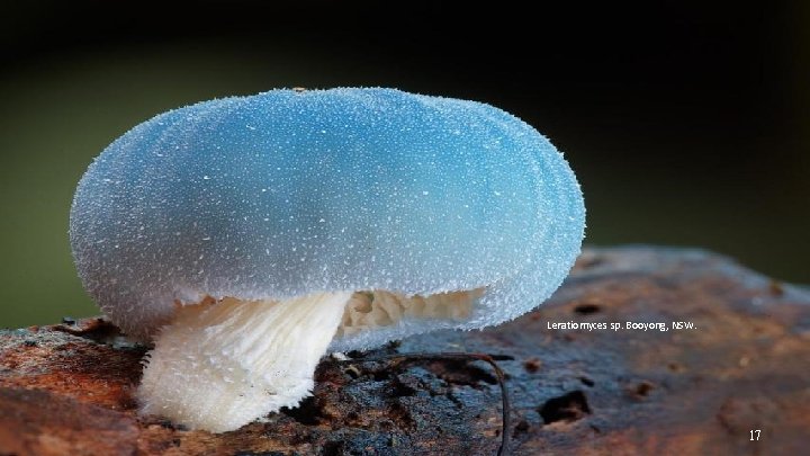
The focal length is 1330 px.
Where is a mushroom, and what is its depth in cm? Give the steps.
Location: (313, 237)
Endpoints: (83, 282), (578, 187)
Size in pixels = √((578 - 83)² + (282 - 187)²) = 504 px
Real size ≈ 2.1 cm
Distance from the camera = focal length × real size / size in pixels = 1330 × 2.1 / 504 = 5.5 cm
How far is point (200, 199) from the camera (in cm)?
5.4
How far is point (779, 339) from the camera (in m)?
0.077
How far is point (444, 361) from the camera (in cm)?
6.7
